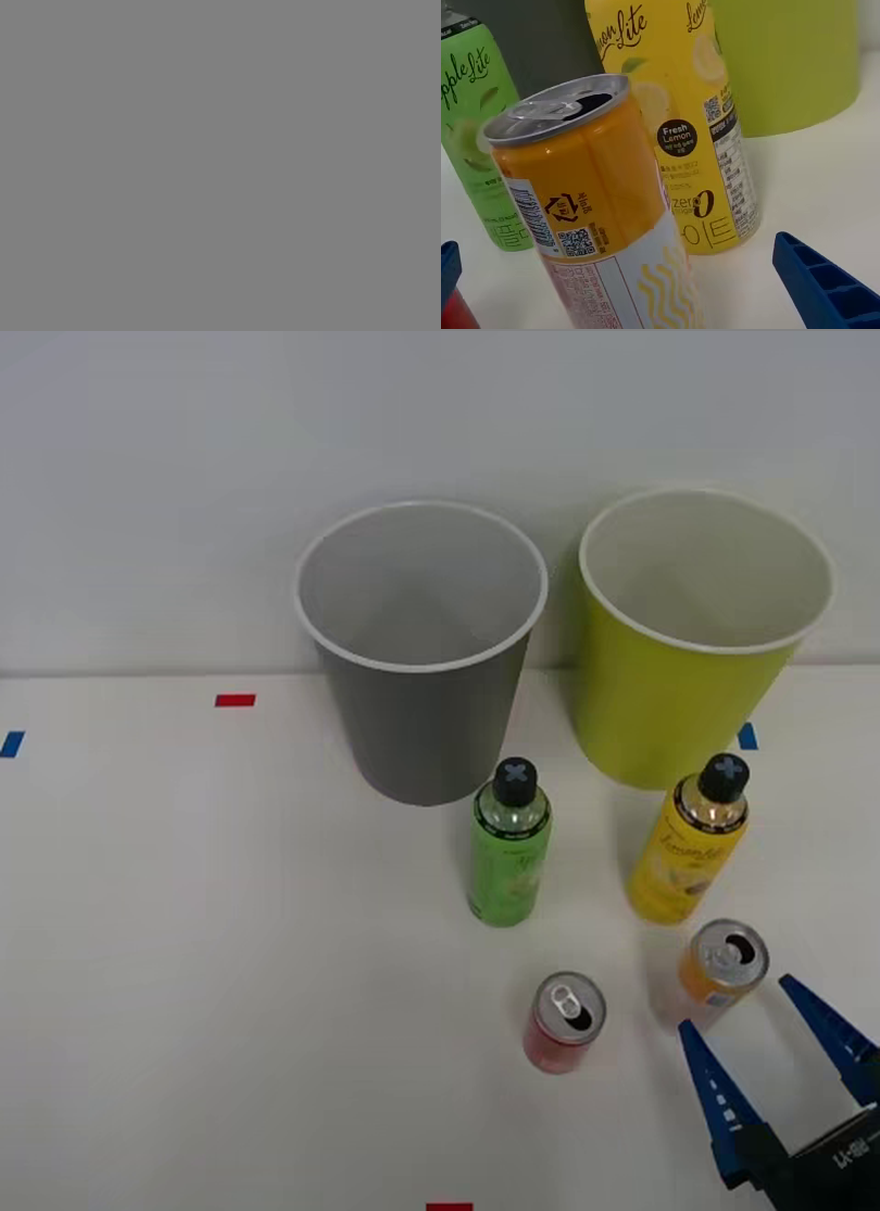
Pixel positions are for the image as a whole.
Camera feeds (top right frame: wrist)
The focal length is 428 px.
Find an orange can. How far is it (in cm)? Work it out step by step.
Location: (612, 244)
Opposite edges: (552, 279), (677, 231)
Apparent span = sqrt((677 - 552)**2 + (279 - 231)**2) = 134 px
True span ~ 4.6 cm
Distance = focal length * true span / apparent span = 428 * 4.6 / 134 = 14.7 cm
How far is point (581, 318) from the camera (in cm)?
14.9
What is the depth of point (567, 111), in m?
0.131
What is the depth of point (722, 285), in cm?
22.5
